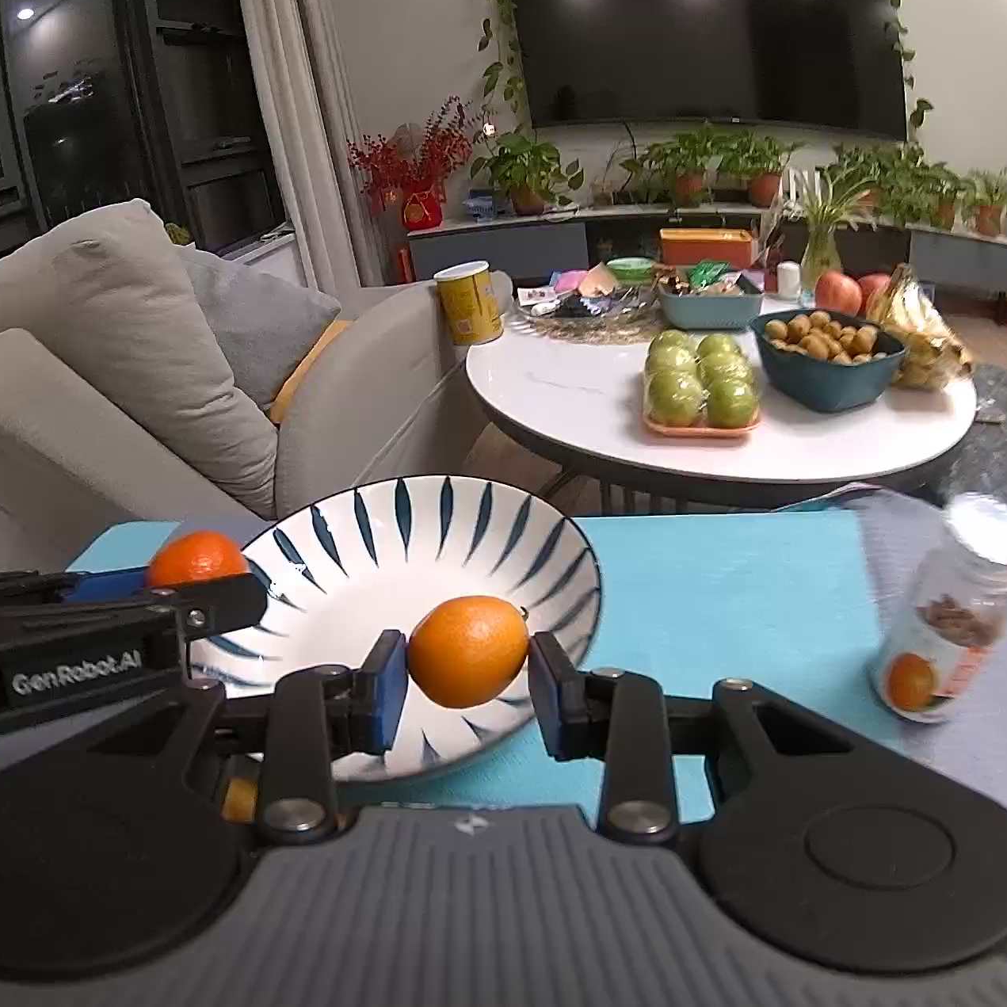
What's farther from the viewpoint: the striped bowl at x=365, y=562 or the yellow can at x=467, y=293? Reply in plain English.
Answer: The yellow can, by depth.
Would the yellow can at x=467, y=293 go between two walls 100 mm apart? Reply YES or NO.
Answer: YES
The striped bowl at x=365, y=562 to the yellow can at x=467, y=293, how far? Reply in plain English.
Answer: Approximately 654 mm.
